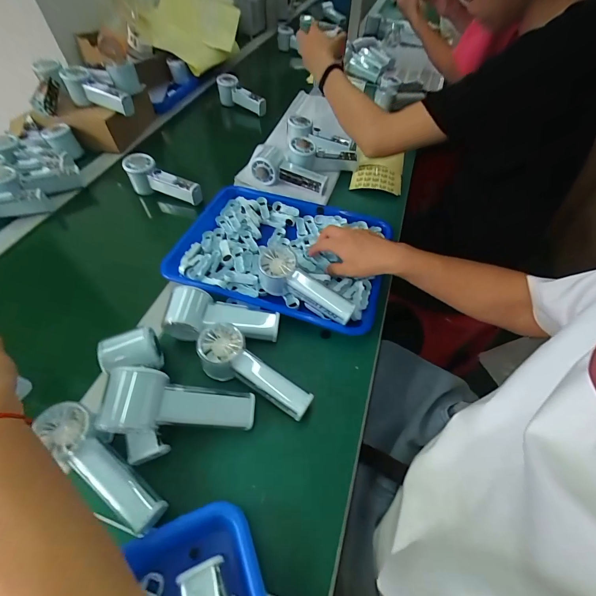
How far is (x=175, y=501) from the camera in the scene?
1.083 feet

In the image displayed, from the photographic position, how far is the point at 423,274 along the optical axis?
1.299 ft

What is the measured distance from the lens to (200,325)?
403 mm

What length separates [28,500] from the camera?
7.42 inches

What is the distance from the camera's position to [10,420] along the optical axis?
223 mm

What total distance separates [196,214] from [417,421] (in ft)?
1.769

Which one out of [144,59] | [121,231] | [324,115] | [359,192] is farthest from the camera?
[324,115]

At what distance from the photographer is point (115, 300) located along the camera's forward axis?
1069 millimetres

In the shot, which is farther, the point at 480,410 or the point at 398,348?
the point at 398,348

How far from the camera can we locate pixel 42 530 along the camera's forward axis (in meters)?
0.178

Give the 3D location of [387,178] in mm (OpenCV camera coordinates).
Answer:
(195, -260, 665)

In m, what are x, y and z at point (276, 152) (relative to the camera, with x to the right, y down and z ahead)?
(-0.043, -0.285, 0.599)

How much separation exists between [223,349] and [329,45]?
2.151 feet

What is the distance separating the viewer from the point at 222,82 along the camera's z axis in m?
0.775

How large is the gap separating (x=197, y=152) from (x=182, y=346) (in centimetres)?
71.1

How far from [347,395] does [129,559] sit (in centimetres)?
27.0

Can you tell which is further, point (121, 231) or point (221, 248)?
point (121, 231)

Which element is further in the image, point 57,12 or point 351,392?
point 57,12

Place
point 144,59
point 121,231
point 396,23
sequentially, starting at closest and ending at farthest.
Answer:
point 144,59, point 121,231, point 396,23

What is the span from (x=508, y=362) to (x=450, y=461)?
1053mm

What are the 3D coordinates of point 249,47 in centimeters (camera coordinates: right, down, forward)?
(-17.3, -90.4, 110.4)

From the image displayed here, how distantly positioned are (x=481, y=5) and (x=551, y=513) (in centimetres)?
76.3

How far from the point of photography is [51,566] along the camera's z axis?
0.162 metres
